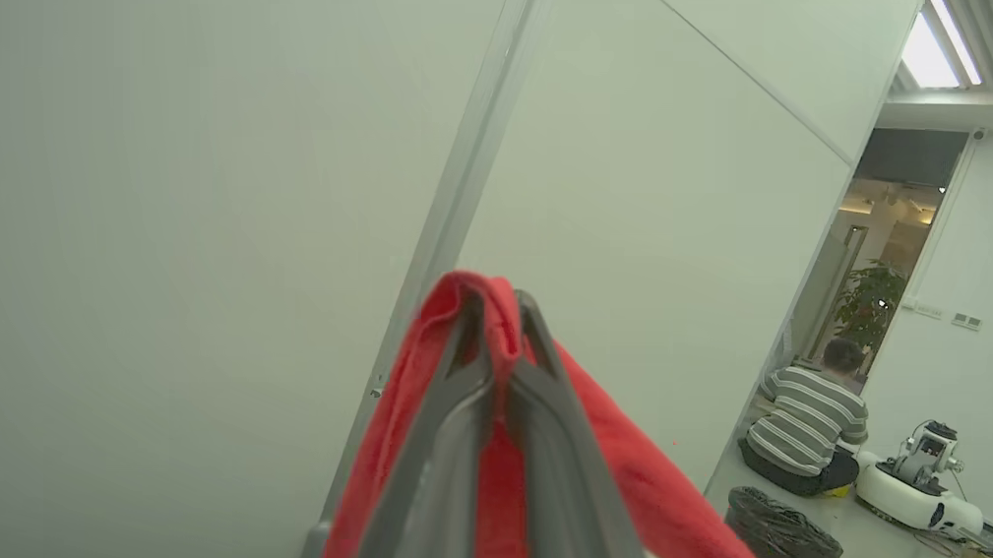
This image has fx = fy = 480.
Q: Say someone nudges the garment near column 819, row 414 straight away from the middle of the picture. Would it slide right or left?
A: right
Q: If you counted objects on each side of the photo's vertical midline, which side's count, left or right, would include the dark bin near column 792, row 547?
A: right
